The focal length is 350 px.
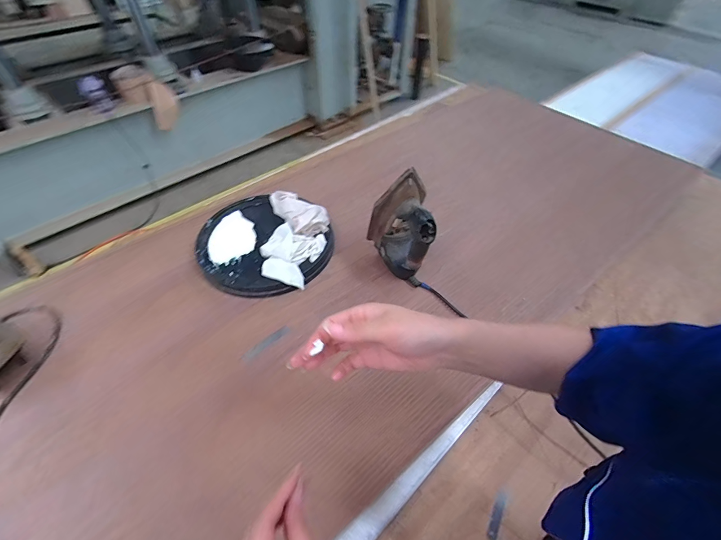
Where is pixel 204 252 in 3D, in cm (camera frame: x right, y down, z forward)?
(-36.4, -4.0, 82.0)

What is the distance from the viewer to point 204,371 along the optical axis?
0.69 metres

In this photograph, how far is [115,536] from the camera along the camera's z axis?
0.50 m

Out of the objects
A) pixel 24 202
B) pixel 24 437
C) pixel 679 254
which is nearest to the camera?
pixel 24 437

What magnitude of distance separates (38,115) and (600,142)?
8.301ft

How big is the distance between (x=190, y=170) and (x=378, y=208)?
2.11m

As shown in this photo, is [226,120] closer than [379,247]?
No

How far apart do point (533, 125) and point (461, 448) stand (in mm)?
1146

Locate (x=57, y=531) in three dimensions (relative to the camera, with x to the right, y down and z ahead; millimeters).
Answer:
(-435, 377, 505)

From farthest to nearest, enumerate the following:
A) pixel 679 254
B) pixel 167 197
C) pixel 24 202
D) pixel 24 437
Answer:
pixel 167 197
pixel 24 202
pixel 679 254
pixel 24 437

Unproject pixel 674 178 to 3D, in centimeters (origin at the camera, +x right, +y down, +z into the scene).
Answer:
(96.6, -28.3, 108.1)

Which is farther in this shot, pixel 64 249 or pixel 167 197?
pixel 167 197

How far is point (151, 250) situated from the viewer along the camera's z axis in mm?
861

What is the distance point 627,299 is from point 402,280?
57.3 centimetres

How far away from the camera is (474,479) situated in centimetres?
61.8

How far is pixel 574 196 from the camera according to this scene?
121.4 centimetres

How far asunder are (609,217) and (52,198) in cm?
274.3

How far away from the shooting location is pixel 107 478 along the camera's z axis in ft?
1.81

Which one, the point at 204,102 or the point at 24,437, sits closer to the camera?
the point at 24,437

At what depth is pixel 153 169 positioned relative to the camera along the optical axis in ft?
7.28

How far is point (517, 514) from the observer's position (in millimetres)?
580

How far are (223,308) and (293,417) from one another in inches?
11.69

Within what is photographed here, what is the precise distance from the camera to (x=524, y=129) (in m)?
1.27
